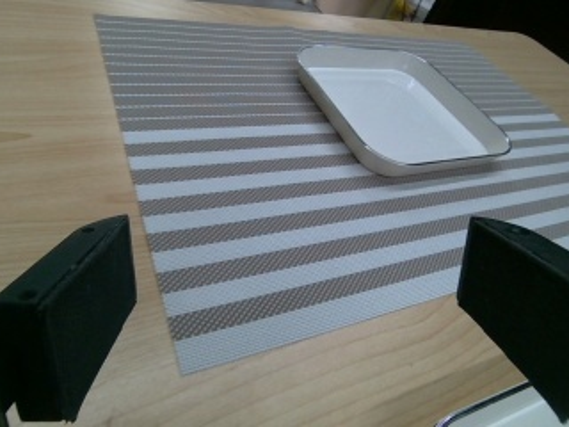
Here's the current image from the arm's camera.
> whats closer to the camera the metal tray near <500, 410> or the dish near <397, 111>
The metal tray.
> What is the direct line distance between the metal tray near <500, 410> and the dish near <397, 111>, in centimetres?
Around 24.5 centimetres.
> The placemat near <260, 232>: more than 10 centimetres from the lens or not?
Yes.
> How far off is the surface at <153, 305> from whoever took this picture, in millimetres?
Around 168 millimetres.
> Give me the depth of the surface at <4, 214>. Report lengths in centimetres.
Around 17.4 centimetres.
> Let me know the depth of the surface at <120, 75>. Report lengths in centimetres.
Around 26.5 centimetres.
